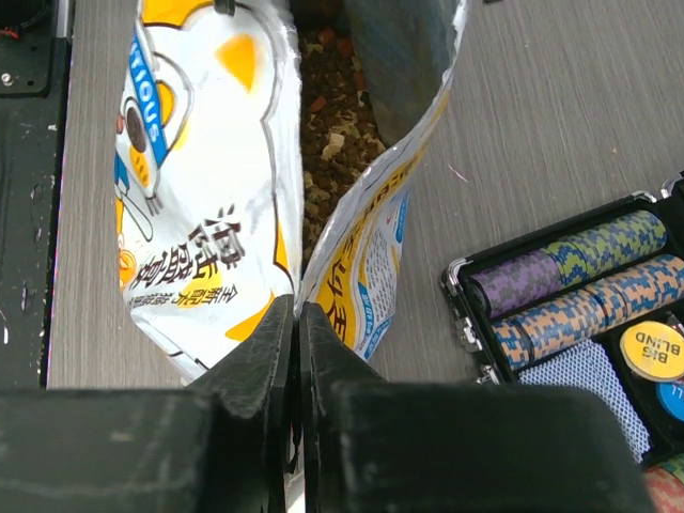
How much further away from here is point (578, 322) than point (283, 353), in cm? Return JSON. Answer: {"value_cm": 28.1}
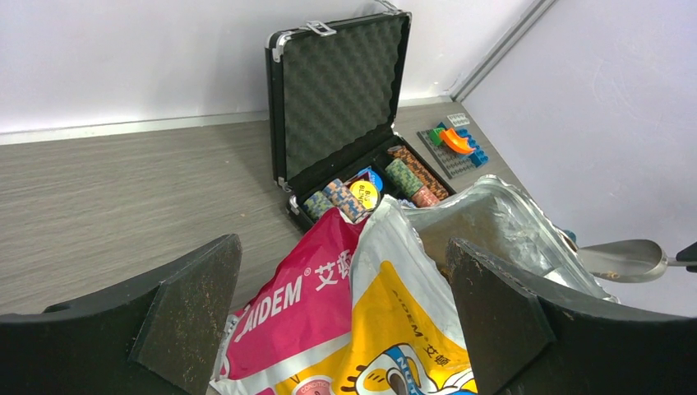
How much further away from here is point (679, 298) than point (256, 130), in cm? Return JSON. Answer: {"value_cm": 13.4}
